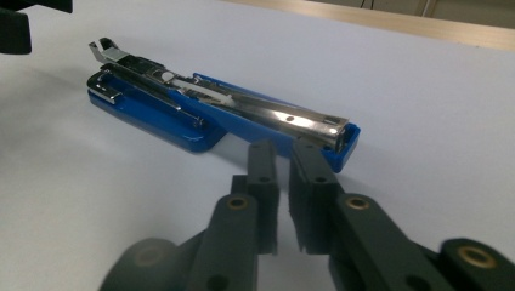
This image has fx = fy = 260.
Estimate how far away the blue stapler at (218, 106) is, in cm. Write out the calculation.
True size ≈ 4.5 cm
Endpoints: (204, 150), (227, 82)
Apparent size = √((227 - 204)² + (150 - 82)²) = 72 px
Distance from the camera = focal length × true size / apparent size = 260 × 4.5 / 72 = 16.2 cm
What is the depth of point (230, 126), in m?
0.150
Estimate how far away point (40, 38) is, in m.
0.327
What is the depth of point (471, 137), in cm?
15.8
